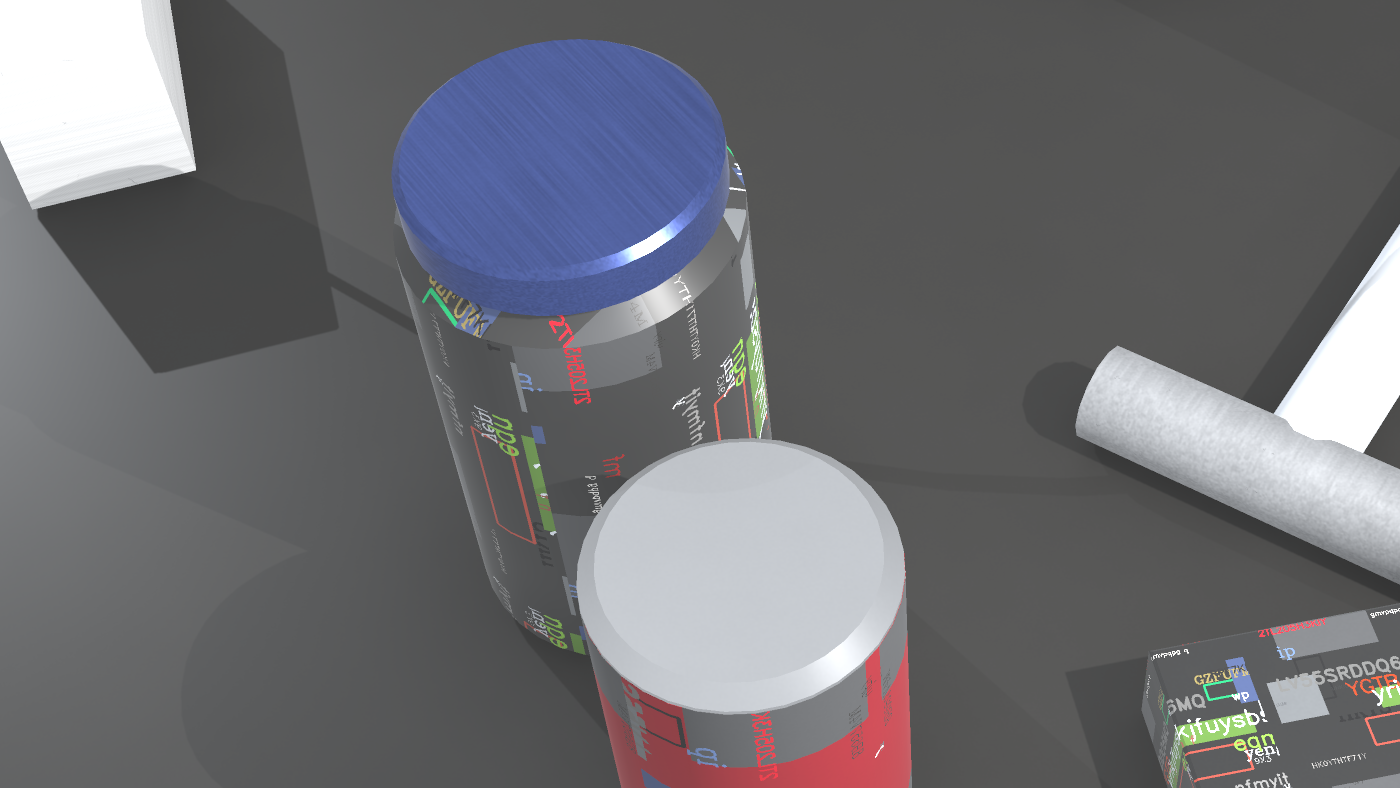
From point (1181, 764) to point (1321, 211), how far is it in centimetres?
20.4

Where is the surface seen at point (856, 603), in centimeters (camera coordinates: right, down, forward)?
(3.1, 4.1, 43.9)

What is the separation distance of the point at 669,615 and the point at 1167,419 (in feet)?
0.633

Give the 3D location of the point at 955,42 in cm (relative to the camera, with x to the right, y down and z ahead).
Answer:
(8.1, -11.1, 71.2)

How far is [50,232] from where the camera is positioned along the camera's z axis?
2.280 ft

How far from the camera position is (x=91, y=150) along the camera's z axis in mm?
687

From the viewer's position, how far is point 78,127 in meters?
0.679

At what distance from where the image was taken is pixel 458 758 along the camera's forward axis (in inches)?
22.26

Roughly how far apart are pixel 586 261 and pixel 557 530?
90 mm

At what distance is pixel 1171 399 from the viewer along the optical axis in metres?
0.583

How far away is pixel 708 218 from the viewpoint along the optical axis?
47.9 cm

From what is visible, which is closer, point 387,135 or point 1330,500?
point 1330,500

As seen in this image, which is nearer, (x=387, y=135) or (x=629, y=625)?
(x=629, y=625)

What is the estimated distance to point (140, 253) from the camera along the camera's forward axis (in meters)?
0.686

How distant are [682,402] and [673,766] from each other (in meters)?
0.088

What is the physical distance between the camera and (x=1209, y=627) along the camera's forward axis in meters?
0.570

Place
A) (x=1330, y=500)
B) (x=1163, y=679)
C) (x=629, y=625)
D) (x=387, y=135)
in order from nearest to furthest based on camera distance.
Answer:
(x=629, y=625) < (x=1163, y=679) < (x=1330, y=500) < (x=387, y=135)

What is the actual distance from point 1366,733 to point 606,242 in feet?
0.686

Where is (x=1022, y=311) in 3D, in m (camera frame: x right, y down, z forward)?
(0.092, -0.023, 0.641)

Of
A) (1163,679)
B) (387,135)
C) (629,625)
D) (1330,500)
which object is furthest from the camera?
(387,135)

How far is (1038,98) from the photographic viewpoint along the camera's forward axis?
693 mm

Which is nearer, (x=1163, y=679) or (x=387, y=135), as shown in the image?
(x=1163, y=679)

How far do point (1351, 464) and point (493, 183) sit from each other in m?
0.233
